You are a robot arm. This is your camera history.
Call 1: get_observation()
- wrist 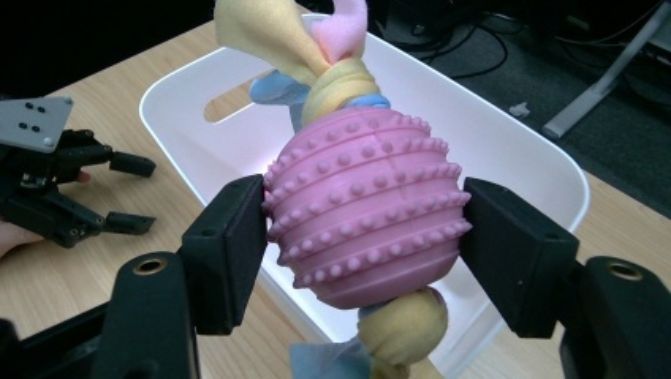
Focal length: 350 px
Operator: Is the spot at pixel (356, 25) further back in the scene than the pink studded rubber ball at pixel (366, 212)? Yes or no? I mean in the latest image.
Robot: yes
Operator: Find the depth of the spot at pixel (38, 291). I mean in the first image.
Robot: It's roughly 0.309 m from the lens.
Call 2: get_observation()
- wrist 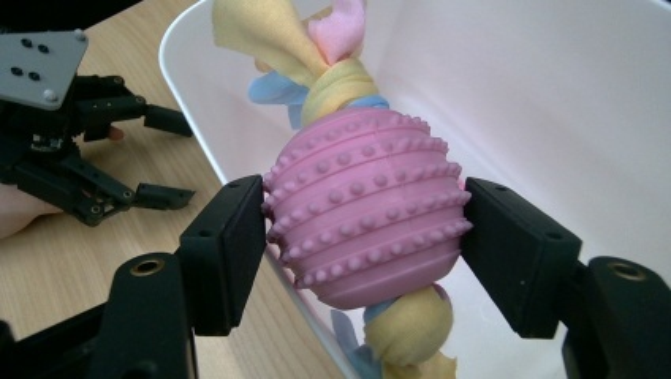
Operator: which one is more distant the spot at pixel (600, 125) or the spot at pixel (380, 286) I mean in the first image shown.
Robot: Farther: the spot at pixel (600, 125)
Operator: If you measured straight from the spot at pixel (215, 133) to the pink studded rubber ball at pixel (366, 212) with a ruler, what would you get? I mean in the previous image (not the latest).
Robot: Close to 0.263 m.
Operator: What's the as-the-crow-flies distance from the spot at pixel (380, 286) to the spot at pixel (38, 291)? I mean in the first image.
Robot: Somewhere around 0.368 m.
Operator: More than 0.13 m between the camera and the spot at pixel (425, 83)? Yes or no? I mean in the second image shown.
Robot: yes
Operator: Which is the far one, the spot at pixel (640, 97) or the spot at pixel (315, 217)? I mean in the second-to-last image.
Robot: The spot at pixel (640, 97) sits farther back.
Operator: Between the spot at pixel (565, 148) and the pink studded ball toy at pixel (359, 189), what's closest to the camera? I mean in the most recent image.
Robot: The pink studded ball toy at pixel (359, 189), by the look of it.
